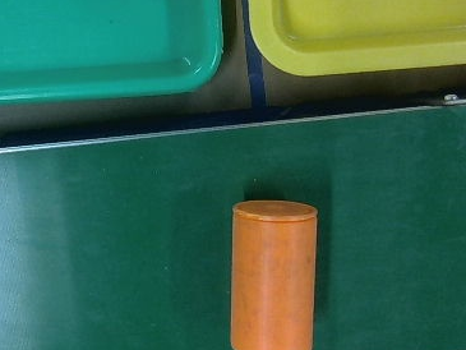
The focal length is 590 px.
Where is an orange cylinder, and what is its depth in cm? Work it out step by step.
Location: (273, 230)
Endpoints: (232, 281), (314, 283)
Size in the image = √((314 - 232)² + (283 - 281)²) = 82 px
Actual size ≈ 4.4 cm
Depth = focal length · actual size / size in the image = 590 · 4.4 / 82 = 31.7 cm
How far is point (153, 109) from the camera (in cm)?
40.0
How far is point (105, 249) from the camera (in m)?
0.347
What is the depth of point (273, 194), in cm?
34.3
